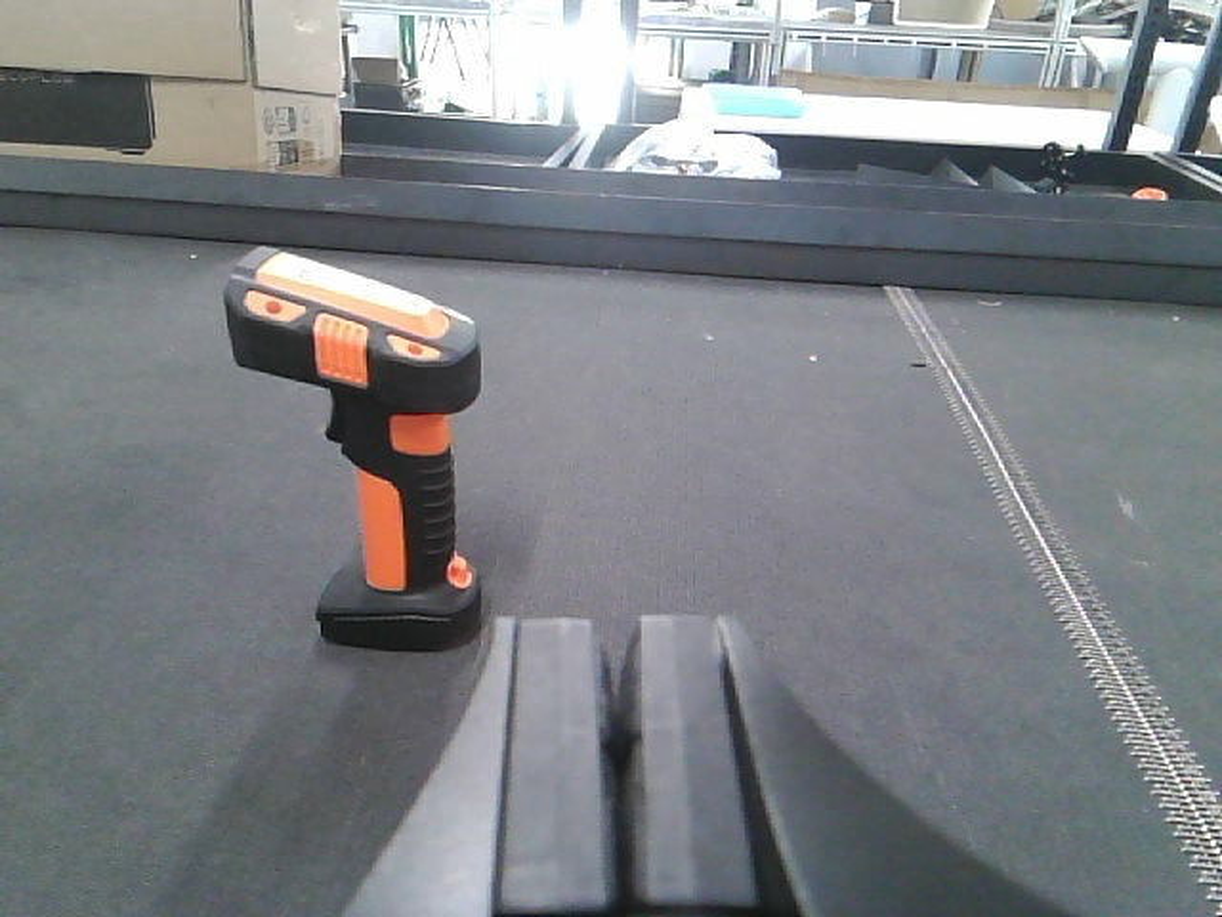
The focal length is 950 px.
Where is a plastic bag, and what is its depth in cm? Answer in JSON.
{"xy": [676, 148], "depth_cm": 167.9}
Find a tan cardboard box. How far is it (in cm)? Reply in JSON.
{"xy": [214, 125], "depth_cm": 100.1}
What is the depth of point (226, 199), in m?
1.011
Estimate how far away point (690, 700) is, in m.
0.097
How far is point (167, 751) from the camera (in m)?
0.399
